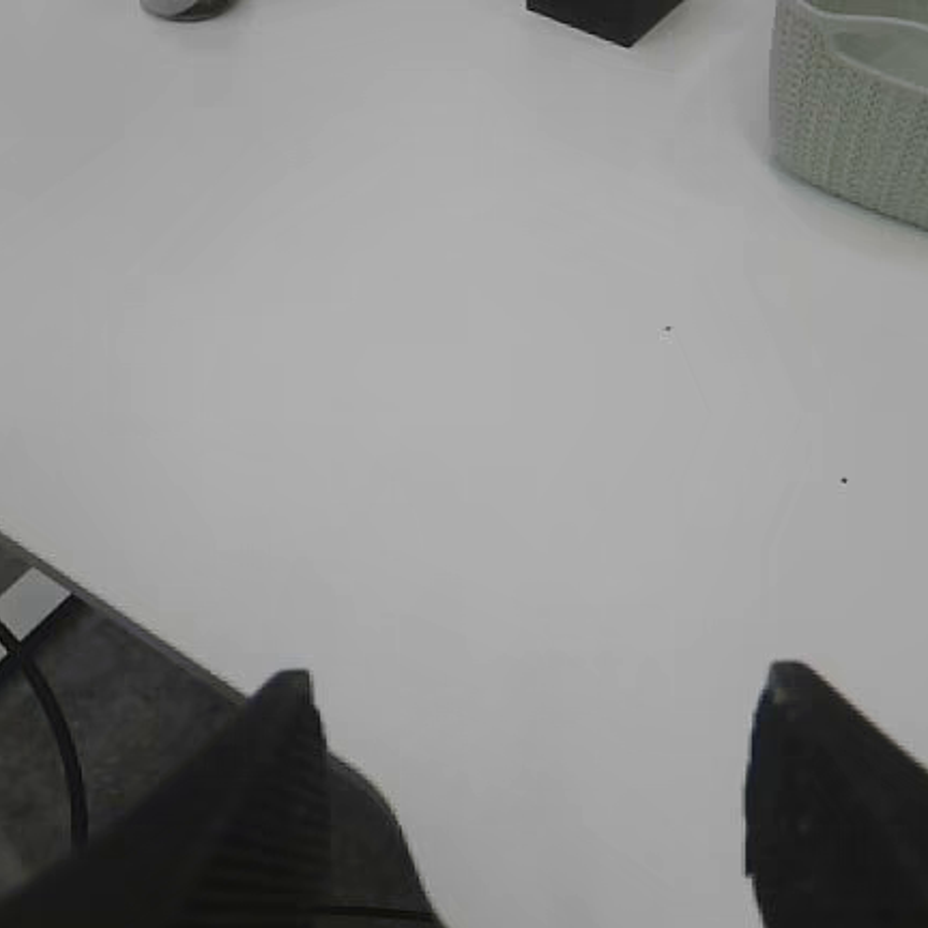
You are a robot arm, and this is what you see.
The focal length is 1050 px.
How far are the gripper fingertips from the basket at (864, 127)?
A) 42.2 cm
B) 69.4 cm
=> A) 42.2 cm
